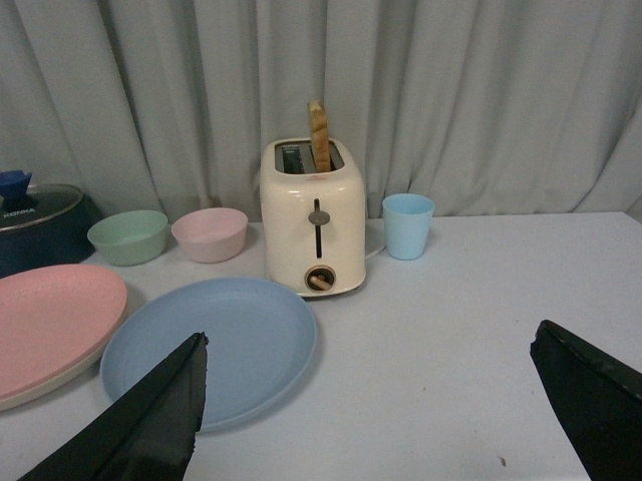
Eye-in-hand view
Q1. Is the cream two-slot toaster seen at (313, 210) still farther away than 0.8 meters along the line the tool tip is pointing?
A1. No

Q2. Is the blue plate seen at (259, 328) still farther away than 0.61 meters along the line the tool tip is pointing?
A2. No

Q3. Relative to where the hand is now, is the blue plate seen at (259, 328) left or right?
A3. Left

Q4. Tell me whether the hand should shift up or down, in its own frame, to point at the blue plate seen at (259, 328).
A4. Down

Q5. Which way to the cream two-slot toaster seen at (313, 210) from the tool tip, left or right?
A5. Left

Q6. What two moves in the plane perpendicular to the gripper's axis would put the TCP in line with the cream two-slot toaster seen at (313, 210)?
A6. Left 0.019 meters / down 0.128 meters

